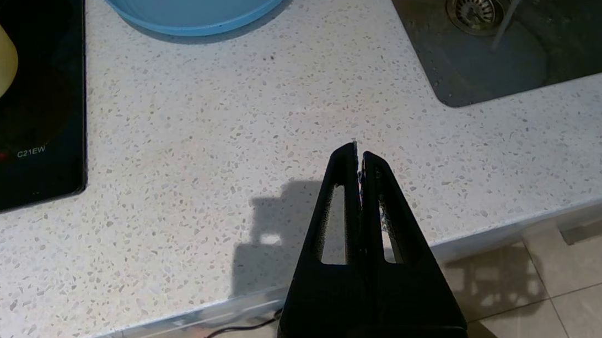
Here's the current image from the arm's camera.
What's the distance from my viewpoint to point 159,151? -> 29.2 cm
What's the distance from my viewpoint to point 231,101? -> 30.6 cm
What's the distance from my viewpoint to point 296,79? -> 31.1 cm
